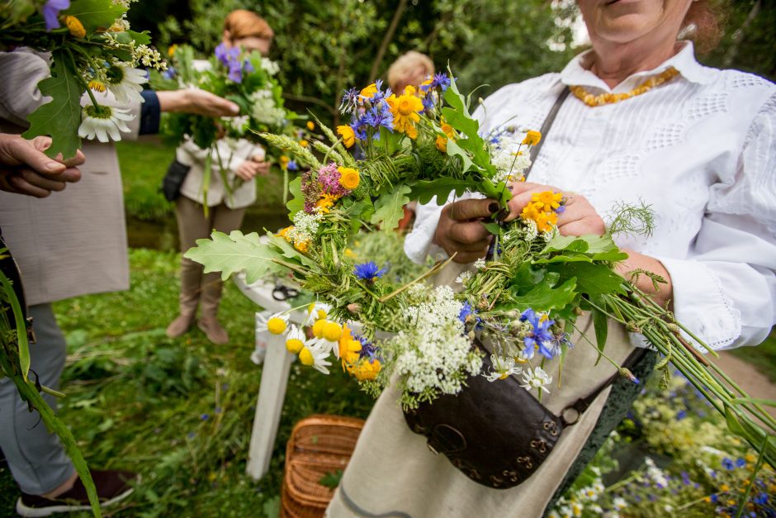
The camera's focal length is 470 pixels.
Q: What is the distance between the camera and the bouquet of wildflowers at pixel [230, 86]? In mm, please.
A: 1846
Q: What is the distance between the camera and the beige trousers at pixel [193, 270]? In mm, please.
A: 2481
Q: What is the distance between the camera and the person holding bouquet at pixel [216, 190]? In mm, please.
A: 2335
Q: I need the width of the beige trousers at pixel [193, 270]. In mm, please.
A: 324
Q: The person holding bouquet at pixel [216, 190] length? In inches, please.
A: 64.8
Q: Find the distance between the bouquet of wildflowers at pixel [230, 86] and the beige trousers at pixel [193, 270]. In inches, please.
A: 41.6
